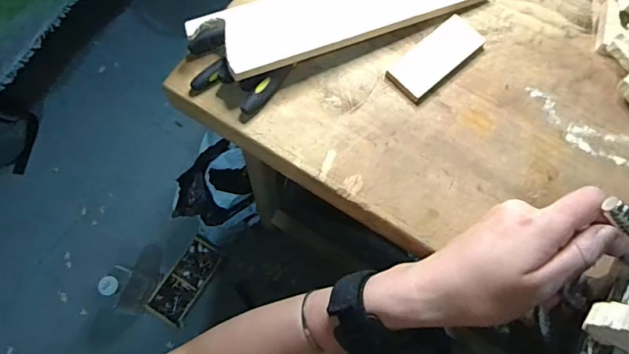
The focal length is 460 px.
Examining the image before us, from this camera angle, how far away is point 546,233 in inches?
10.33

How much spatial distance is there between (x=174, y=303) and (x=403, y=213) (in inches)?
26.44

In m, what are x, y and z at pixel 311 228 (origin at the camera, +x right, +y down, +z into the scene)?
(-0.006, 0.096, 0.826)

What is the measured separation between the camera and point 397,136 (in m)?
0.36

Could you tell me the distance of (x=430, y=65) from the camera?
37.8 cm

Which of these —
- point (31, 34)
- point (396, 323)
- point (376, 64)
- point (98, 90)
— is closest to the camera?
point (396, 323)

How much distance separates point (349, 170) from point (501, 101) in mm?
136

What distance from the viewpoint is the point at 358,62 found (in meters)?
0.39

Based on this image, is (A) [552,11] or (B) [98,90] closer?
(A) [552,11]

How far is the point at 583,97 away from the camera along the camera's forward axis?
1.251 ft

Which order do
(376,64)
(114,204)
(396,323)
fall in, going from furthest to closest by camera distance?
(114,204) → (376,64) → (396,323)

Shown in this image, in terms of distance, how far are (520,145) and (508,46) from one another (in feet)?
0.29

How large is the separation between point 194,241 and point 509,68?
2.287 feet

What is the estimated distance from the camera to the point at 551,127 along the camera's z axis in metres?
0.37

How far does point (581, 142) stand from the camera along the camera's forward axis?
14.39 inches

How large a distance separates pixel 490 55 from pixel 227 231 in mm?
657

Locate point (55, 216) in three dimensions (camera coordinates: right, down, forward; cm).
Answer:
(-55.4, 8.4, 93.9)

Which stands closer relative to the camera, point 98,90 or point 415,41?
point 415,41

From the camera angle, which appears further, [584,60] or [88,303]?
[88,303]

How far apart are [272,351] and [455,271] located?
0.15 meters

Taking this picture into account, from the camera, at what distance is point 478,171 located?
13.93 inches

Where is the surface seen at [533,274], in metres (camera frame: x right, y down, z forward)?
(0.120, 0.054, 0.258)

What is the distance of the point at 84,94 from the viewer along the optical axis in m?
1.04
